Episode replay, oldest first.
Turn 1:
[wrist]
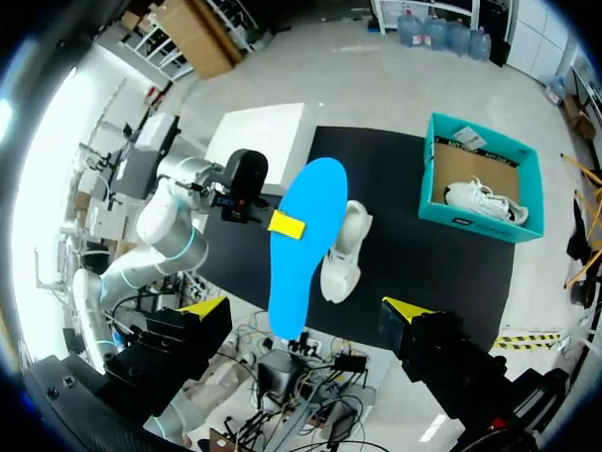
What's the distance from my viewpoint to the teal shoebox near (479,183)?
approx. 16.8 inches
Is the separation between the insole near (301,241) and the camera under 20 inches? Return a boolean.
true
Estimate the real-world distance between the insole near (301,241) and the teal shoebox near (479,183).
approx. 21.6 inches
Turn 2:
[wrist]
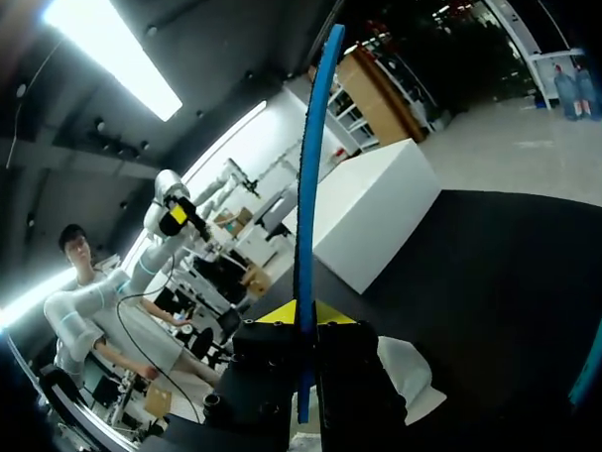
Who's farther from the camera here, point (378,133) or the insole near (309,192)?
point (378,133)
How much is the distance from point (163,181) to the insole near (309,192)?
approx. 25.7 inches
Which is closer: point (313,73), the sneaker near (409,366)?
the sneaker near (409,366)
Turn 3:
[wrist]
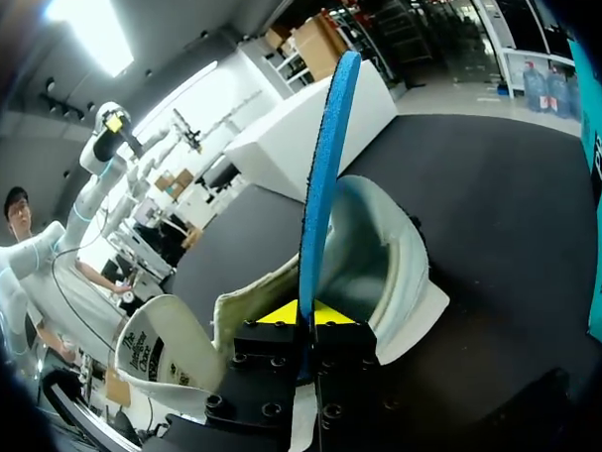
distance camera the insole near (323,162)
approx. 3.1 inches
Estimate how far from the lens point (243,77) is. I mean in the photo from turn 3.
approx. 149.3 inches
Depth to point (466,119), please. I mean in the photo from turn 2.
approx. 75.1 inches
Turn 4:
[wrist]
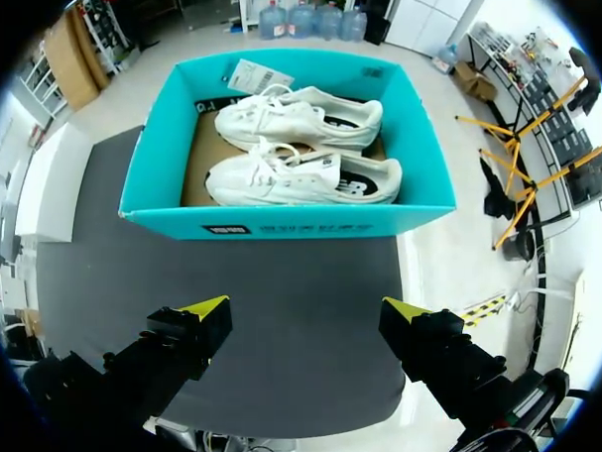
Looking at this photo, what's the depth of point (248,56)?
approx. 10.1 inches
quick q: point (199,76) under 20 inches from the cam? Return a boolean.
true
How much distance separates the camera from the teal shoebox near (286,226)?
approx. 10.0 inches
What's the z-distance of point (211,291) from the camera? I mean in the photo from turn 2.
approx. 78.9 inches
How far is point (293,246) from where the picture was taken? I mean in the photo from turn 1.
approx. 10.4 inches
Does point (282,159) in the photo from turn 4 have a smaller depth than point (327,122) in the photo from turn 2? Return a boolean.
true
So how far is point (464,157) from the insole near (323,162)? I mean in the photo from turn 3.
approx. 10.1 inches
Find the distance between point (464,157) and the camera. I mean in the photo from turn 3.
approx. 8.2 inches
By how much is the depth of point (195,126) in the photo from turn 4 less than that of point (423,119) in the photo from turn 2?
82.5 inches
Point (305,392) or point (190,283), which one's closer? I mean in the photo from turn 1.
point (305,392)
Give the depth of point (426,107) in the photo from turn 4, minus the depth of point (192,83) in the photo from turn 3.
-74.9 inches
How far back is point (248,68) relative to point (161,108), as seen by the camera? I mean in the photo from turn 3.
approx. 21.4 inches
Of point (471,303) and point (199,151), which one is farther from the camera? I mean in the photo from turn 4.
point (471,303)
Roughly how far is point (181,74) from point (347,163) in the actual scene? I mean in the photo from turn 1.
approx. 189.1 inches
